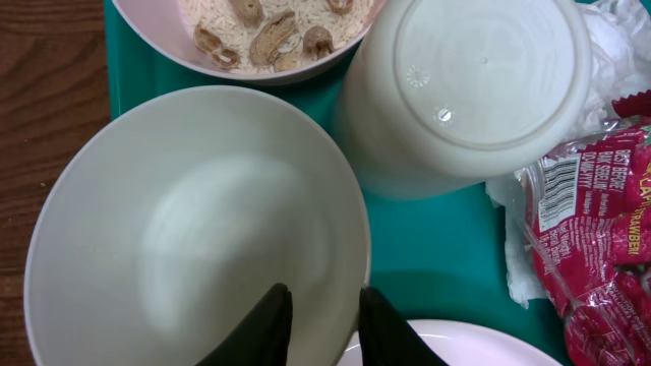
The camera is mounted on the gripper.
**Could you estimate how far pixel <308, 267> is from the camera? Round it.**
0.14 m

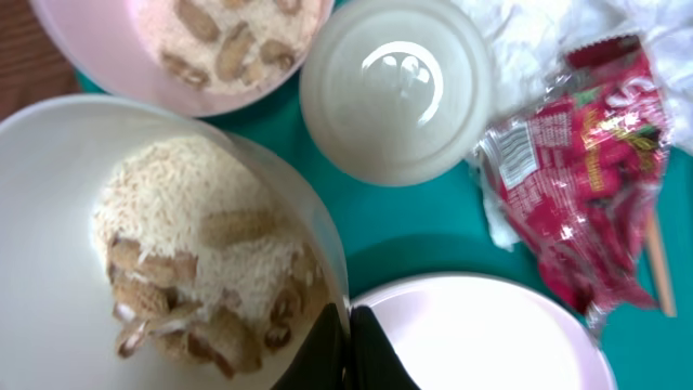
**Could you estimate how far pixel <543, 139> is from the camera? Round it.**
0.15 m

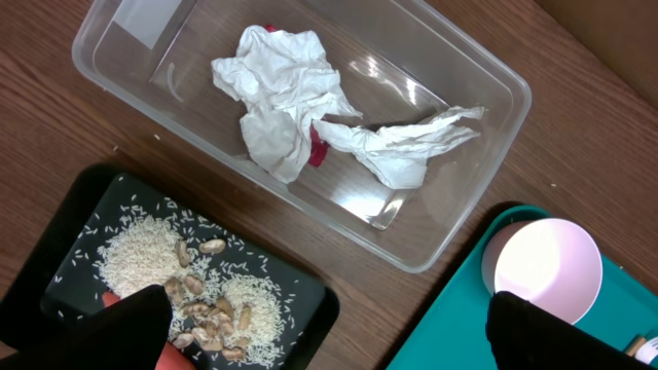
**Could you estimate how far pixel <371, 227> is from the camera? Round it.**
0.37 m

